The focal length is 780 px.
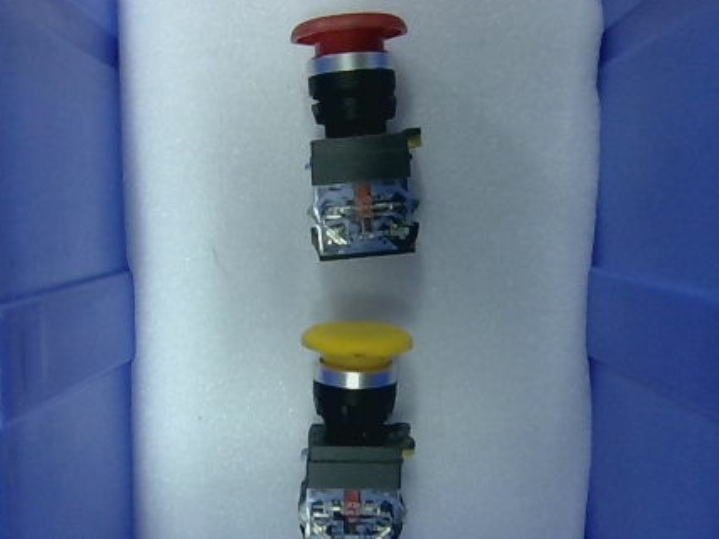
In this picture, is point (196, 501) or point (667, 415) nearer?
point (667, 415)

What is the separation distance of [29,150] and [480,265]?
160 mm

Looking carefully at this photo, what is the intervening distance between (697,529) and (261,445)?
0.507 ft

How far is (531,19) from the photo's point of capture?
0.937 feet

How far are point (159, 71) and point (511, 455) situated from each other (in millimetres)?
194

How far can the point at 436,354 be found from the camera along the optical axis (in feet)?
0.97

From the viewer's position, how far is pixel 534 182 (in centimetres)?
29.0

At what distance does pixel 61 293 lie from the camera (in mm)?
227

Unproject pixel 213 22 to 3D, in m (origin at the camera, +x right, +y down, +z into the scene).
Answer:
(-0.052, -0.088, 0.284)

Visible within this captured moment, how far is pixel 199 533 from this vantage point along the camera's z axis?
295 millimetres

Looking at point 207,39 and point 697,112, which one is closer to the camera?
point 697,112

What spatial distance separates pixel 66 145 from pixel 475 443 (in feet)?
0.59

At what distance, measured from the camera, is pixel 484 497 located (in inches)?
11.73

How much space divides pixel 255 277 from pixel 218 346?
0.03m

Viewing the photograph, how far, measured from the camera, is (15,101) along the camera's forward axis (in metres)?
0.20

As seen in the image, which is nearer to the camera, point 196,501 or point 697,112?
point 697,112

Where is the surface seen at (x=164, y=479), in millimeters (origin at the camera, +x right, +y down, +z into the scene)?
(-75, 80, 294)

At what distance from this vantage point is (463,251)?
29.2 centimetres

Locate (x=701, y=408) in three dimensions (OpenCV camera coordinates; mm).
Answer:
(90, 37, 205)

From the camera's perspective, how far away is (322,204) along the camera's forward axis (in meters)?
0.26

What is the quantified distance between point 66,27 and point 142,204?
0.07 m
